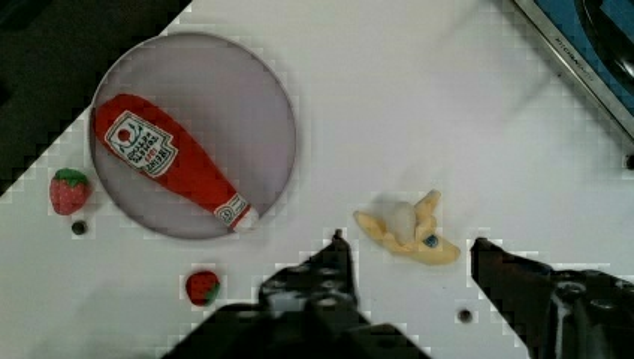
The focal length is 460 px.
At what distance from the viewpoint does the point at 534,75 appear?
23.55 inches

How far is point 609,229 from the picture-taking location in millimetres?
602

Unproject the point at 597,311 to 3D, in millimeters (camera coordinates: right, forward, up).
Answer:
(64, 109, -32)

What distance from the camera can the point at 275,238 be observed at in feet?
1.932

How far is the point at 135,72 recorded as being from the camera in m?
0.560

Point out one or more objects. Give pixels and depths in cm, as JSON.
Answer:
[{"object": "banana", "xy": [407, 228], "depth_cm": 58.5}]

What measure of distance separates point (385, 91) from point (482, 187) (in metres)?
0.176

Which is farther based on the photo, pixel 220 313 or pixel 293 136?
pixel 293 136

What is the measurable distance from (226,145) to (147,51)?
0.146 meters

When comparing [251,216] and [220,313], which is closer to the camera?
[220,313]

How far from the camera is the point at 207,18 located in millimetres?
576

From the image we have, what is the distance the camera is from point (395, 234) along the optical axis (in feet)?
1.928

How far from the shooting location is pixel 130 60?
555 mm

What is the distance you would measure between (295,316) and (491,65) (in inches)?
22.21

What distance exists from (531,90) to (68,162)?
1.944 feet

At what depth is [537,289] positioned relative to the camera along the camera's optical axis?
0.133 metres

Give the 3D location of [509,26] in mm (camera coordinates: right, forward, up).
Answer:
(239, 598, 192)
